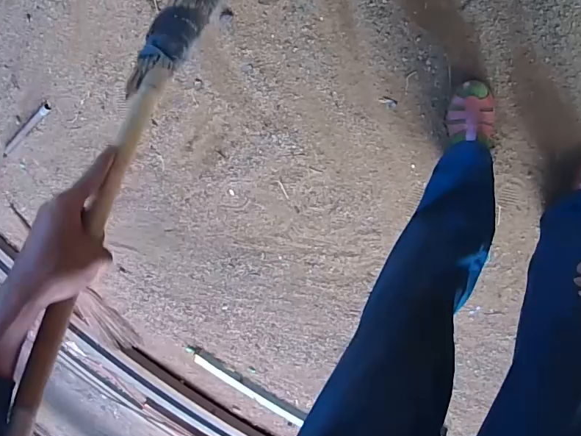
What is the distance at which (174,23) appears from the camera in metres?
0.487

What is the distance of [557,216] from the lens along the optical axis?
32.87 inches

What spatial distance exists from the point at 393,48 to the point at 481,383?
1.125m

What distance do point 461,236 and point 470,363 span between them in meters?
0.814

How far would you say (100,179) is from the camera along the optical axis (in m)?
0.403

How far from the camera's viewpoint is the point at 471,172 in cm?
77.4

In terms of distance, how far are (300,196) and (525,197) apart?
0.560 m

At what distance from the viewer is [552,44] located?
0.711m

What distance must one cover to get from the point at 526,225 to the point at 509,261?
0.391ft

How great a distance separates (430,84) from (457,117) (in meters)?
0.089

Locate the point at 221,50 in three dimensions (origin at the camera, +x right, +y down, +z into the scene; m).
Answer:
(-0.155, -0.385, 0.983)

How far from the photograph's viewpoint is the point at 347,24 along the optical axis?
0.850 meters

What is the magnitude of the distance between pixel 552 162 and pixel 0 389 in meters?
1.009

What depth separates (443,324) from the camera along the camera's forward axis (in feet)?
2.038

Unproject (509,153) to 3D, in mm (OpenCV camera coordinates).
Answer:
(471, -127, 880)

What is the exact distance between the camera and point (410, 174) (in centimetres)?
100.0

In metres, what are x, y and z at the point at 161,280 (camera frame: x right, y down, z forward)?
(-0.489, 0.244, 1.675)

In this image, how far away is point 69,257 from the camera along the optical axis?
1.117 ft
